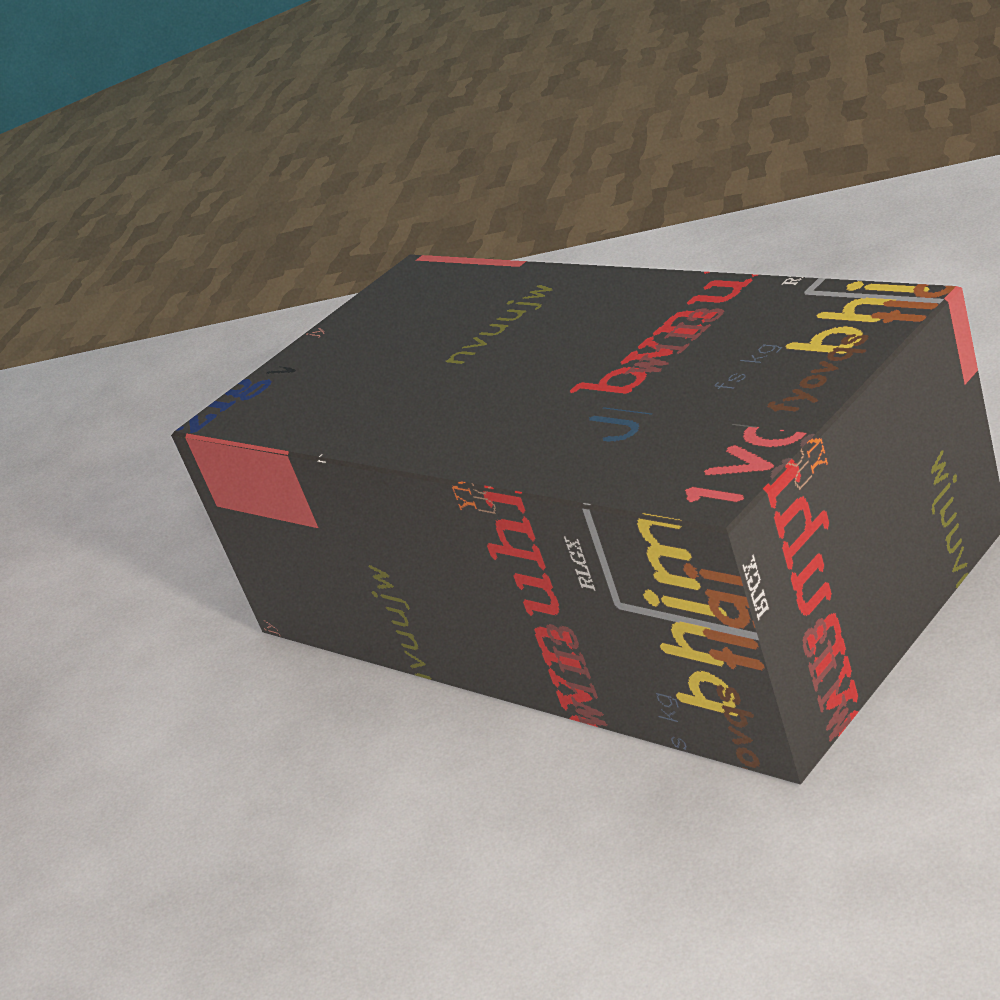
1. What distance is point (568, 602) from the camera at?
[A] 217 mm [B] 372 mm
B
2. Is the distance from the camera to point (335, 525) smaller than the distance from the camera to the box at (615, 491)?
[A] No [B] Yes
A
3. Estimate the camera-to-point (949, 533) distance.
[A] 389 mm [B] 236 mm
A
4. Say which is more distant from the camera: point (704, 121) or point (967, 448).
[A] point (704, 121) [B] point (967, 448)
A
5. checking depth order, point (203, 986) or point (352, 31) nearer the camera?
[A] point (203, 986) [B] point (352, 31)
A
